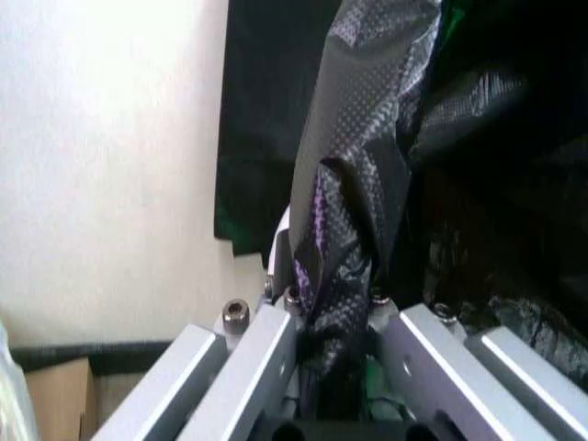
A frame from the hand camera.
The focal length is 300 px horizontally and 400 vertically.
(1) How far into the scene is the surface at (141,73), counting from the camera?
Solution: It's roughly 31.5 cm from the lens.
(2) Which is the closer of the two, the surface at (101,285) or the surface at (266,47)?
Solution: The surface at (266,47) is closest.
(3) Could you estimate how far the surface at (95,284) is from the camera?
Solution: 41.6 cm from the camera.
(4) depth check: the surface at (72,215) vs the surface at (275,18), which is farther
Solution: That's the surface at (72,215).
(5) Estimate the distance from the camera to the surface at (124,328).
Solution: Approximately 45.8 cm.
